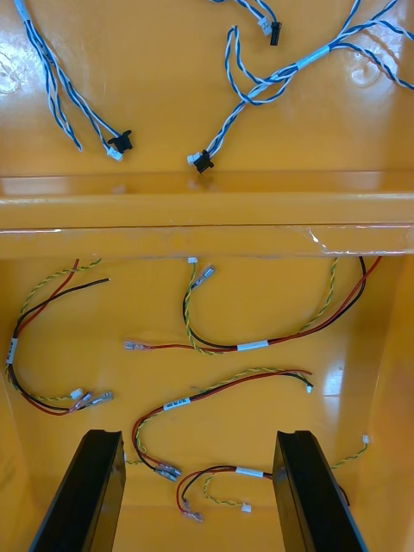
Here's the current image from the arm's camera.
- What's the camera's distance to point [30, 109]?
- about 20.0 centimeters
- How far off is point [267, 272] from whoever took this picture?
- about 23.6 centimeters
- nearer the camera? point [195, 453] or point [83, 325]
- point [83, 325]
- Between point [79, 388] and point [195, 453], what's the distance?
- about 11.6 centimeters
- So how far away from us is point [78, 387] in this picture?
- about 27.1 centimeters
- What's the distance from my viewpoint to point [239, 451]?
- about 29.5 centimeters
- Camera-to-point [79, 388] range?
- about 27.1 centimeters
